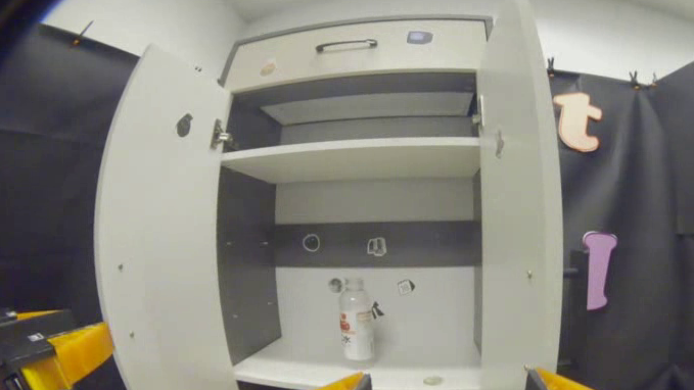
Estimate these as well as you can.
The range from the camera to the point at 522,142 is 270 mm.
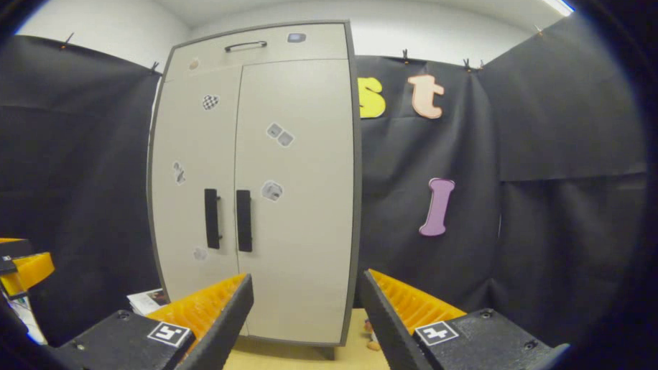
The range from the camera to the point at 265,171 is 450 mm.
